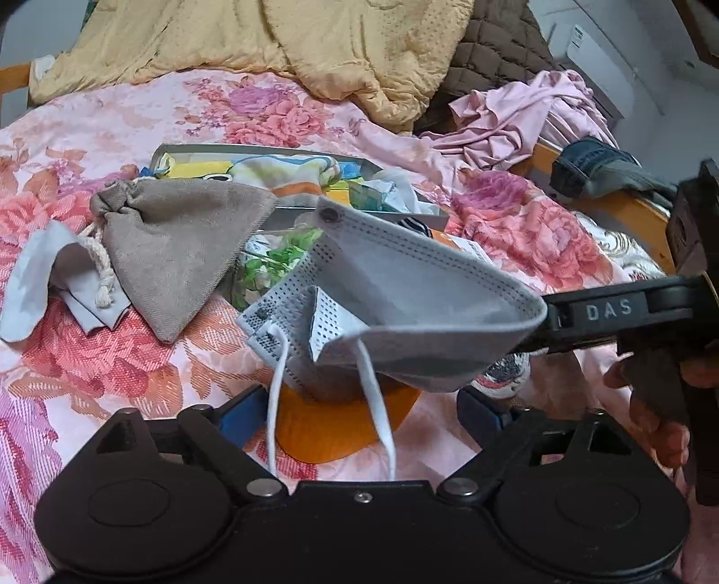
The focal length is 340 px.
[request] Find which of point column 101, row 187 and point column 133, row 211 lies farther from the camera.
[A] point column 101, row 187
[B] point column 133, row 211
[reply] A
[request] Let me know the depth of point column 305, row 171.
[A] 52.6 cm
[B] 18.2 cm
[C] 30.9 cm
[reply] C
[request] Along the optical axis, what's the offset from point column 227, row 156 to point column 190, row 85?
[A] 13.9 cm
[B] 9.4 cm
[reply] B
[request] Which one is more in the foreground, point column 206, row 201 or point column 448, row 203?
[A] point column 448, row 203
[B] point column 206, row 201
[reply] B
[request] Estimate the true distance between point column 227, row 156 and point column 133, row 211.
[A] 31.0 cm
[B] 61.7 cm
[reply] A
